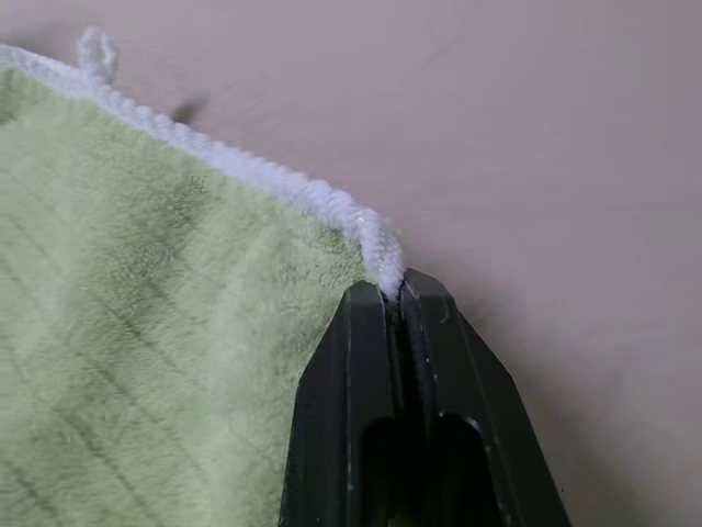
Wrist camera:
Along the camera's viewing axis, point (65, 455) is 3.8 inches out.
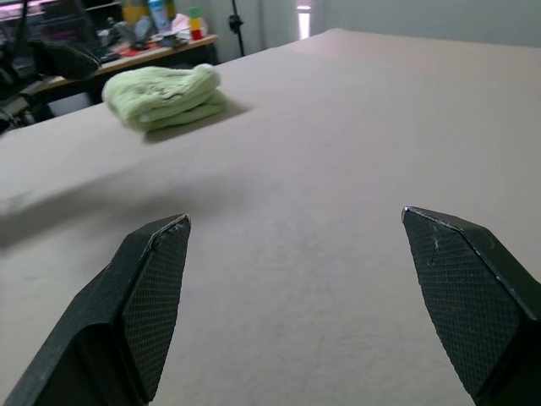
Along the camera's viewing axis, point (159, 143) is 17.0 inches out.
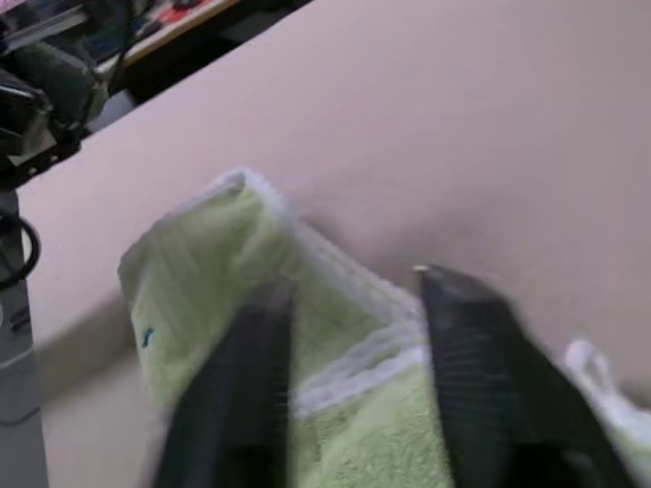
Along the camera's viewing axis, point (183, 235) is 11.4 inches out.
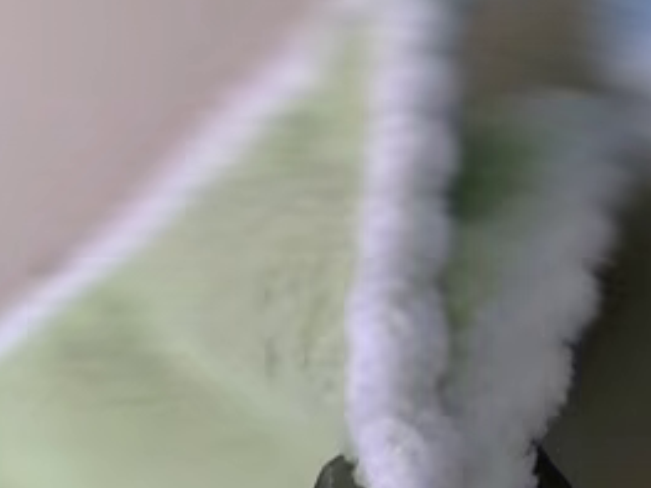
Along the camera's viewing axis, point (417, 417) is 2.8 inches out.
